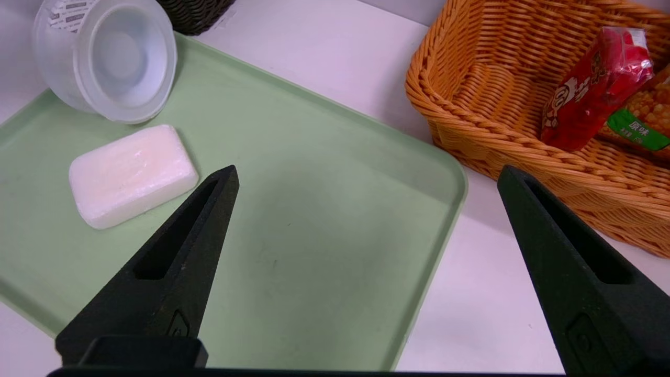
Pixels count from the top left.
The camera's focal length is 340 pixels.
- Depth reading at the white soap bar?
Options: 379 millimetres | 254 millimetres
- 254 millimetres
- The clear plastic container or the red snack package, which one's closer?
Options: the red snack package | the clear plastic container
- the red snack package
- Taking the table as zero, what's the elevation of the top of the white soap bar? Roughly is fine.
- 31 millimetres.
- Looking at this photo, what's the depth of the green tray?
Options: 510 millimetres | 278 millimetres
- 278 millimetres
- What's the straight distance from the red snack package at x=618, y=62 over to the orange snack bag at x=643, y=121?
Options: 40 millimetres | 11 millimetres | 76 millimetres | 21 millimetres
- 76 millimetres
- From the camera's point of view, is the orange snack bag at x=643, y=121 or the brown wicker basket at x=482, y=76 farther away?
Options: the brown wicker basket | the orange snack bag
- the brown wicker basket
